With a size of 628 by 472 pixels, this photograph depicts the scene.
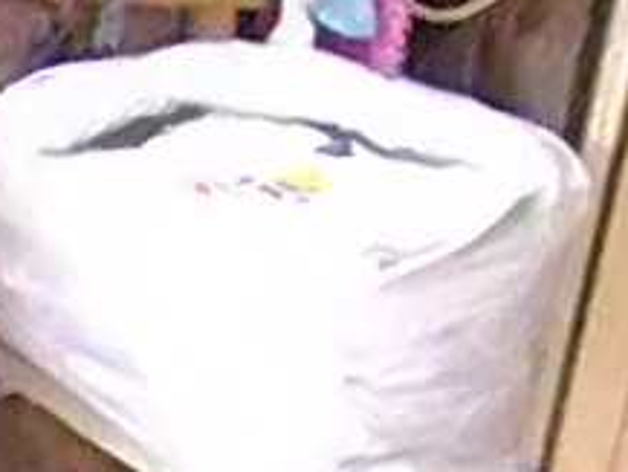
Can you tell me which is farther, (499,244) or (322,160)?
(322,160)

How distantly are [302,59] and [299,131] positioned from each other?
113 millimetres

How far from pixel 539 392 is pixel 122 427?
1.357ft

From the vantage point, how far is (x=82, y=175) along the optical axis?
1722 mm

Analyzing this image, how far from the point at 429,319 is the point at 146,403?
27.0cm

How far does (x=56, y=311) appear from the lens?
5.173ft

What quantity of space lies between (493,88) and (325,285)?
12.13 inches

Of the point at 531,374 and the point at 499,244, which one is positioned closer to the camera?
the point at 499,244

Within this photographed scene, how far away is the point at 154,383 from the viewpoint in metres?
1.588

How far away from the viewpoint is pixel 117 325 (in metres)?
1.612

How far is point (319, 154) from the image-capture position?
168.4 cm

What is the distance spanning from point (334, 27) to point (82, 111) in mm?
260

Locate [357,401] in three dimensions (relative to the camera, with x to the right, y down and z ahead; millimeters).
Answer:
(35, 134, 1494)

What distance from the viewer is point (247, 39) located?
1.867 m

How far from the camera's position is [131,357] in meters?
1.607

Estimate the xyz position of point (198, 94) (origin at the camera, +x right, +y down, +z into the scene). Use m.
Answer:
(-0.113, -0.139, 1.787)

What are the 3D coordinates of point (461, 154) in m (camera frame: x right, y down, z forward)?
(0.126, -0.070, 1.615)

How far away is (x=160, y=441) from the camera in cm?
156.7

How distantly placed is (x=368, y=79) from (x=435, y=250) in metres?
0.318

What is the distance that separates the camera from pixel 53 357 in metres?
1.610

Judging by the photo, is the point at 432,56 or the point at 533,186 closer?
the point at 533,186
